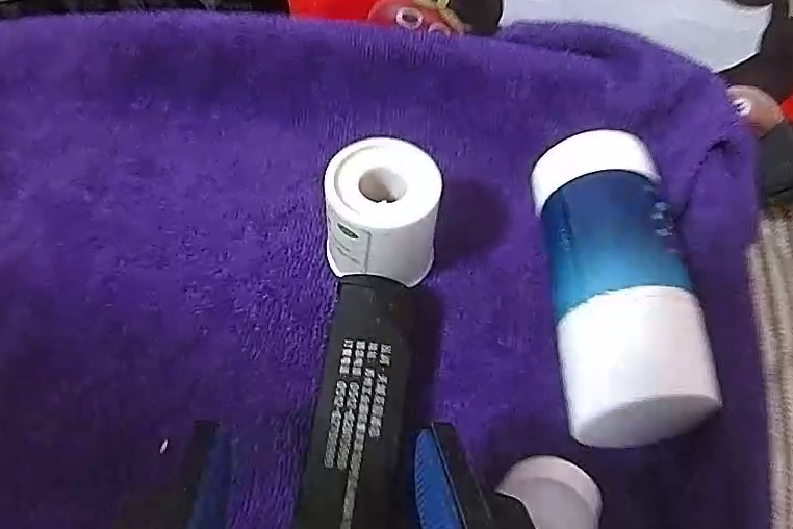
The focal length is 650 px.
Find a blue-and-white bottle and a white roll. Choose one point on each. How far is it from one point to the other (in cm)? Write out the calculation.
Blue-and-white bottle: pixel (621, 286), depth: about 13.1 cm
White roll: pixel (380, 209), depth: about 15.0 cm
Gap across the image: about 5.5 cm
Depth gap = 15.0 - 13.1 = 1.9 cm
Total distance = sqrt(gap across the image^2 + depth gap^2) = sqrt(5.5^2 + 1.9^2) = 5.8 cm
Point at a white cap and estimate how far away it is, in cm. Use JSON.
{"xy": [556, 496], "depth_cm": 11.8}
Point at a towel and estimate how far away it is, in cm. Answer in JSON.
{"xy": [122, 154], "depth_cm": 20.3}
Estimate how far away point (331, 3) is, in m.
0.196
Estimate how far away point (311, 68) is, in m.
0.187
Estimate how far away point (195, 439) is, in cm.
10.6
